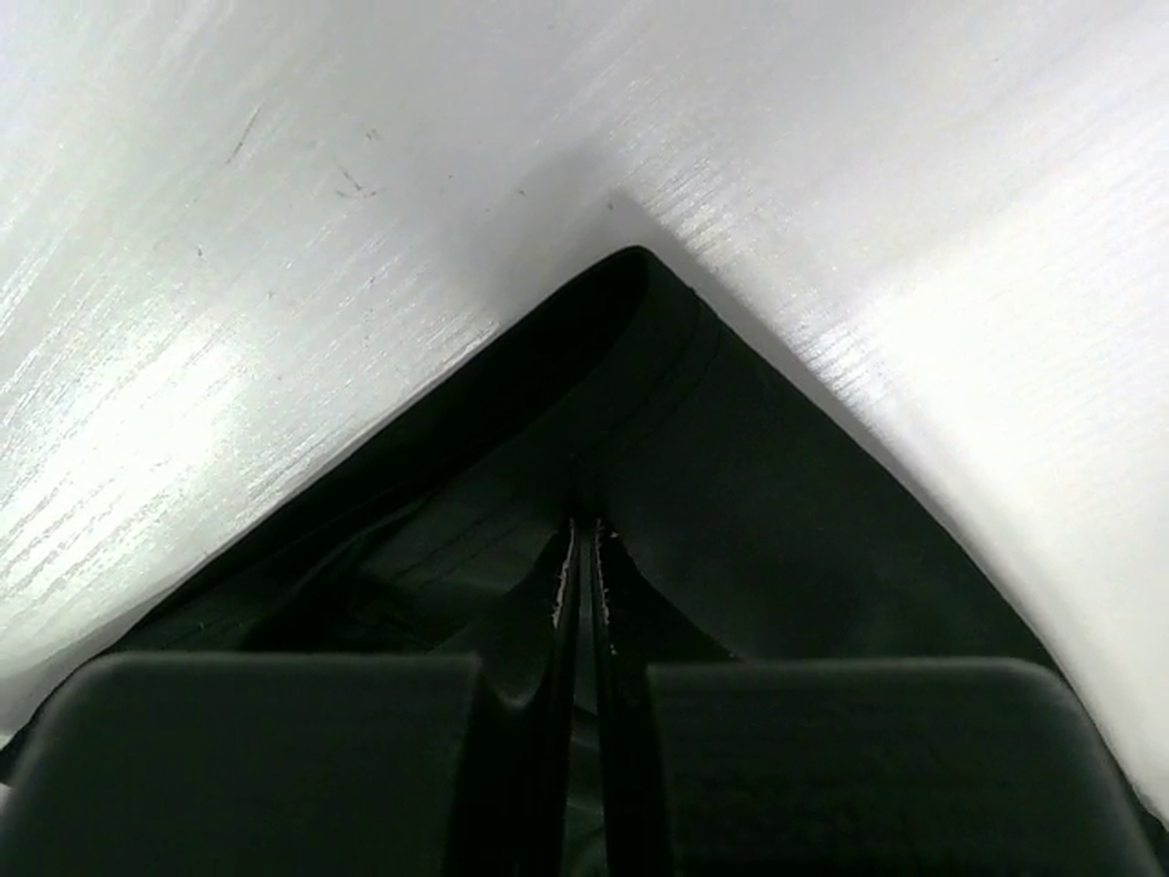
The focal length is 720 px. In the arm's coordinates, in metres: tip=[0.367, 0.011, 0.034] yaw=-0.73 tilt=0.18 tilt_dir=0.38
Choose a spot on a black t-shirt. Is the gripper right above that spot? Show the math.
Black t-shirt: at (731, 459)
Where the gripper would land: (575, 471)
Error right in the picture ≈ 0.037 m
Error up in the picture ≈ -0.001 m
Picture right, in the arm's axes = (cos(yaw), sin(yaw)) = (cos(-0.73), sin(-0.73)) = (0.745, -0.667)
Picture up, in the arm's axes = (-sin(yaw), cos(yaw)) = (0.667, 0.745)
Move = error right × picture right + error up × picture up = 0.037 × (0.745, -0.667) + (-0.001) × (0.667, 0.745) = (0.027, -0.025) m
Target = tip + move = (0.367, 0.011) + (0.027, -0.025) = (0.394, -0.014) m
Length of the move = √(0.027² + (-0.025)²) = 0.037 m
Lined up (within 0.02 m)? 0.037 ≥ 0.02, so no
